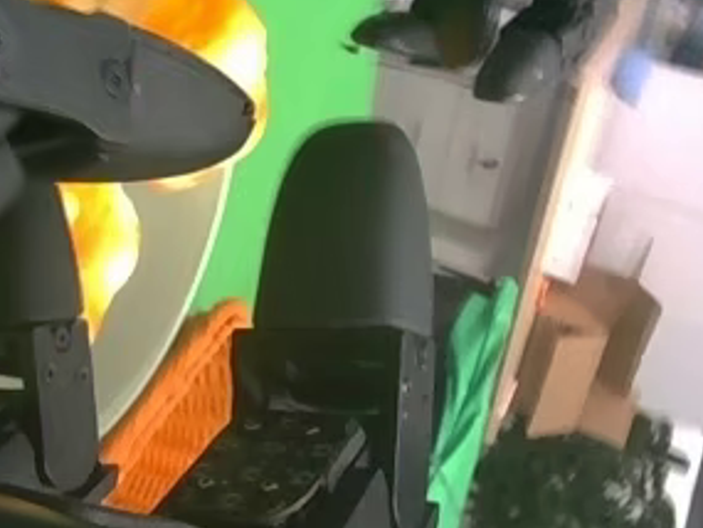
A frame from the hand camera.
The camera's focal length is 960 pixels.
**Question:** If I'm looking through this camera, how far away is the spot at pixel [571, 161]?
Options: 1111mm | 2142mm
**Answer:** 2142mm

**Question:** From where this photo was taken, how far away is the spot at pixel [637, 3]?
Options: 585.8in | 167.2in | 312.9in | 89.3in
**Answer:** 89.3in

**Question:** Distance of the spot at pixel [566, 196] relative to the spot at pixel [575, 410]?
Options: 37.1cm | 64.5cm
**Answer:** 64.5cm

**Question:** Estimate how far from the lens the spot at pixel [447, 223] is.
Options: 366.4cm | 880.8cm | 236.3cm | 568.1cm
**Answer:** 236.3cm

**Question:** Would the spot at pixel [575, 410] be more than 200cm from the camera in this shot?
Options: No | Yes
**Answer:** Yes

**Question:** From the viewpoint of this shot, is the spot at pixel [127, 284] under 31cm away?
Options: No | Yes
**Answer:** No

